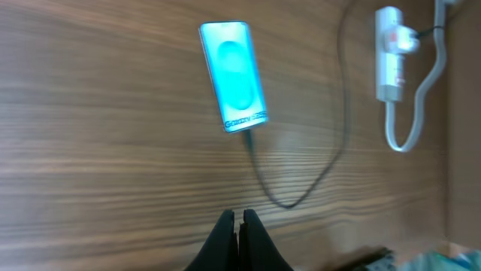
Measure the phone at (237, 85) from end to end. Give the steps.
True size: about 14.5 cm
Edges: (222, 22), (247, 128)
Size in pixels = sqrt((247 - 222)^2 + (128 - 22)^2) = 109 px
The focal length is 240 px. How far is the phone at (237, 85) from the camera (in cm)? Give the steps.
Depth = focal length * true size / size in pixels = 240 * 14.5 / 109 = 31.9 cm
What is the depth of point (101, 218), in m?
0.250
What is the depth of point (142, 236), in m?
0.272
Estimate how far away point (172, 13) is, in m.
0.293
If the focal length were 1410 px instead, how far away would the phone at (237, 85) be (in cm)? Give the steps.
Depth = focal length * true size / size in pixels = 1410 * 14.5 / 109 = 187.6 cm
